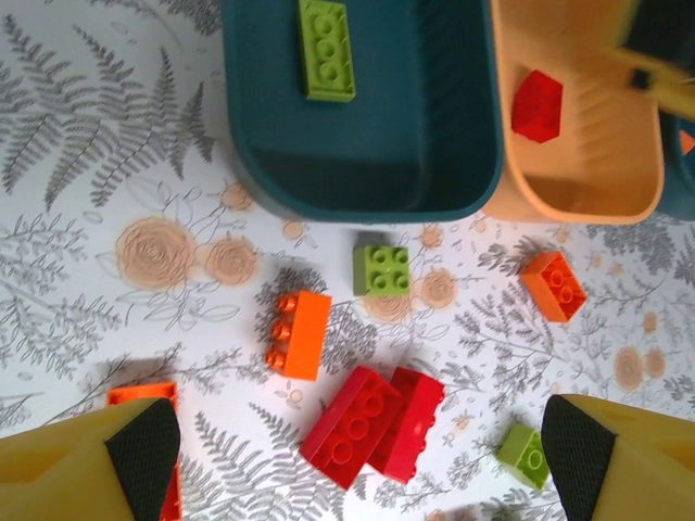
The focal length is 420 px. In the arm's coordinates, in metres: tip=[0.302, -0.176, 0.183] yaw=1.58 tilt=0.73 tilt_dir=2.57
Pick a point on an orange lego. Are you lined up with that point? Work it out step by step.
Orange lego: at (298, 333)
Spot straight below the gripper: (229, 360)
Error right in the picture ~ 0.030 m
Error up in the picture ~ 0.015 m
Picture right, in the arm's axes = (cos(yaw), sin(yaw)) = (cos(1.58), sin(1.58)) = (-0.009, 1.000)
Picture up, in the arm's axes = (-sin(yaw), cos(yaw)) = (-1.000, -0.009)
Move = error right * picture right + error up * picture up = 0.030 * (-0.009, 1.000) + 0.015 * (-1.000, -0.009) = (-0.015, 0.030) m
New position = tip + move = (0.302, -0.176) + (-0.015, 0.030) = (0.287, -0.146) m
Distance to move = sqrt((-0.015)**2 + 0.030**2) = 0.034 m
Lined up (within 0.02 m)? 0.034 >= 0.02, so no
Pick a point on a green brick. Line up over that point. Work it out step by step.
Green brick: at (327, 54)
Spot straight below the gripper: (229, 360)
Error right in the picture ~ 0.055 m
Error up in the picture ~ 0.194 m
Picture right, in the arm's axes = (cos(yaw), sin(yaw)) = (cos(1.58), sin(1.58)) = (-0.009, 1.000)
Picture up, in the arm's axes = (-sin(yaw), cos(yaw)) = (-1.000, -0.009)
Move = error right * picture right + error up * picture up = 0.055 * (-0.009, 1.000) + 0.194 * (-1.000, -0.009) = (-0.194, 0.053) m
New position = tip + move = (0.302, -0.176) + (-0.194, 0.053) = (0.108, -0.123) m
Distance to move = sqrt((-0.194)**2 + 0.053**2) = 0.201 m
Lined up to begin with (within 0.02 m)? 0.201 >= 0.02, so no
